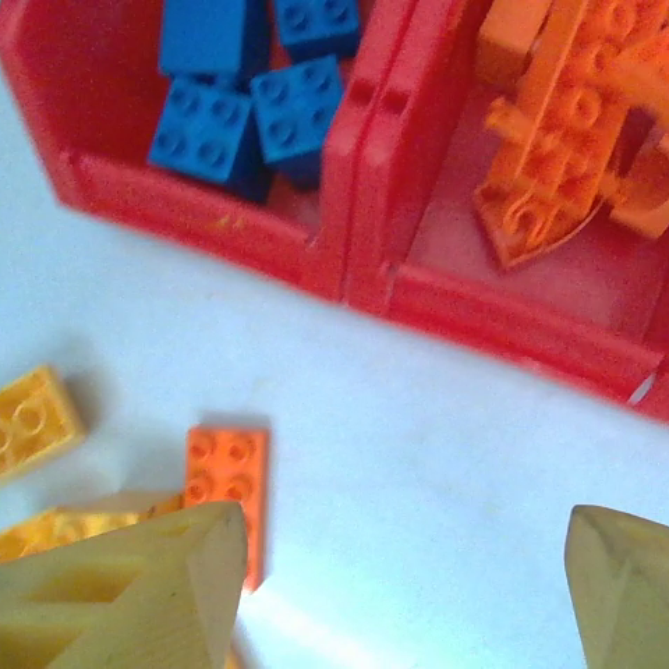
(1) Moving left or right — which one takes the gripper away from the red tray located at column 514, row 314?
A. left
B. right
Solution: A.
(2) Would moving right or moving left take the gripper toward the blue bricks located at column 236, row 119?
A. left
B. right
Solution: A.
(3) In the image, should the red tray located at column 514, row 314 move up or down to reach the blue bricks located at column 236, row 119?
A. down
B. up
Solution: B.
